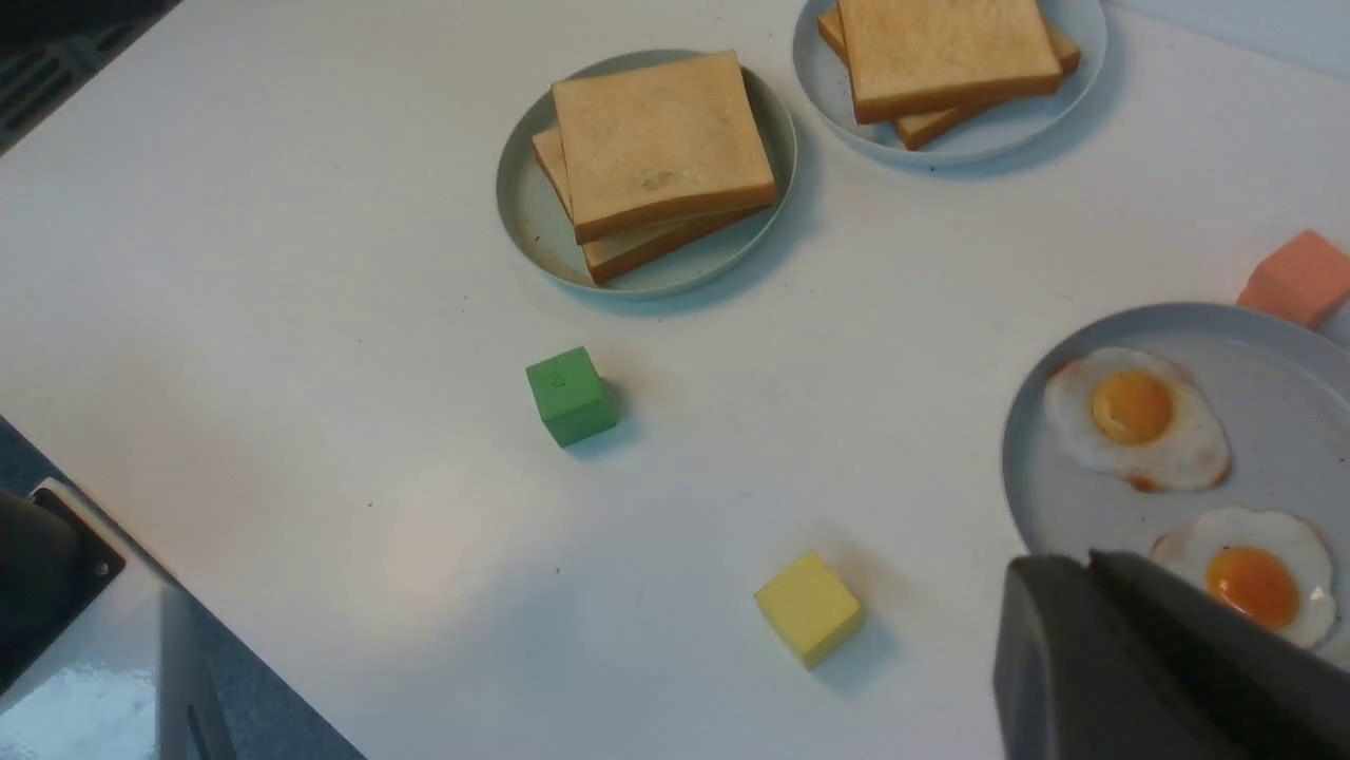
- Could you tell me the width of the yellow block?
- Roughly 3.7 cm
